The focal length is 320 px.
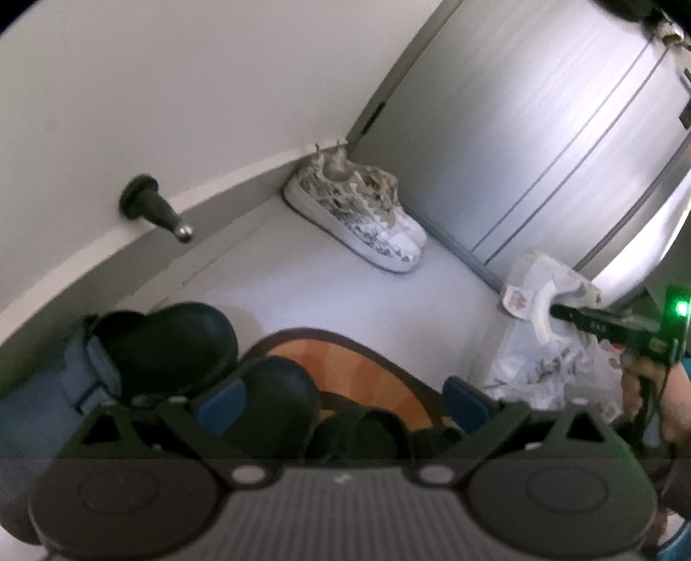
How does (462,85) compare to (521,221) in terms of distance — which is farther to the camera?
(521,221)

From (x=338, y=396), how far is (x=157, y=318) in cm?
21.0

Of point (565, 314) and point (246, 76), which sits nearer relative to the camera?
point (246, 76)

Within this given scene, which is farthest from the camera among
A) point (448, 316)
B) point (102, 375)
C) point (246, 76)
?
point (448, 316)

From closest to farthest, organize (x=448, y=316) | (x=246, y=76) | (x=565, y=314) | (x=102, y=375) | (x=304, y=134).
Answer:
(x=102, y=375) → (x=246, y=76) → (x=565, y=314) → (x=304, y=134) → (x=448, y=316)

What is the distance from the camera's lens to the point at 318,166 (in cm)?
52.3

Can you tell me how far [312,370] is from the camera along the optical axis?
35.2cm

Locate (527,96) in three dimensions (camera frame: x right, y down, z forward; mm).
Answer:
(458, -525, 565)

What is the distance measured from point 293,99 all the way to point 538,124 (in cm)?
63.3

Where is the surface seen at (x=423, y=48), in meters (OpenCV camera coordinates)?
(0.195, -0.642, 0.580)

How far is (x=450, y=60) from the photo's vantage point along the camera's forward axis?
58.4 cm

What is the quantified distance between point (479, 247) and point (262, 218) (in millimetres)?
637

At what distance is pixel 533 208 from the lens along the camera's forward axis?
721 mm

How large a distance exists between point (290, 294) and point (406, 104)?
0.63 m

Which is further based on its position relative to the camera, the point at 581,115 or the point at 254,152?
the point at 581,115

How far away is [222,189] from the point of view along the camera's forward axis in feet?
1.15

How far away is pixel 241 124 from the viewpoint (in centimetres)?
31.2

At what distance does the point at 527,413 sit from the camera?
83mm

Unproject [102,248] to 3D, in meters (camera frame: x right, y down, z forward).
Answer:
(-0.214, -0.048, 0.211)

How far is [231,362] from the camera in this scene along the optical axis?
0.28 metres

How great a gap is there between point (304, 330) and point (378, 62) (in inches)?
23.11

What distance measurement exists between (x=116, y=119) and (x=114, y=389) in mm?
185

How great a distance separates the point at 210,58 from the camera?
0.608 ft
